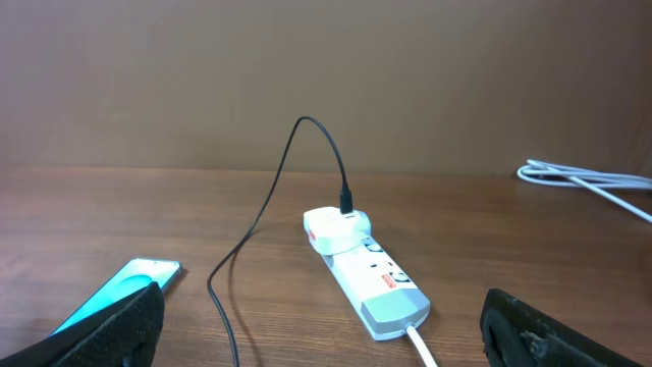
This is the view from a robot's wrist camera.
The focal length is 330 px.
If I wanted my jaws lined up with the socket at [369, 274], how far would I slide sideways?
[A] left by 47 millimetres
[B] right by 47 millimetres
[B] right by 47 millimetres
Is the socket at [369, 274] still farther away than 100 millimetres along the line the tool tip is pointing?
[A] No
[B] Yes
[B] Yes
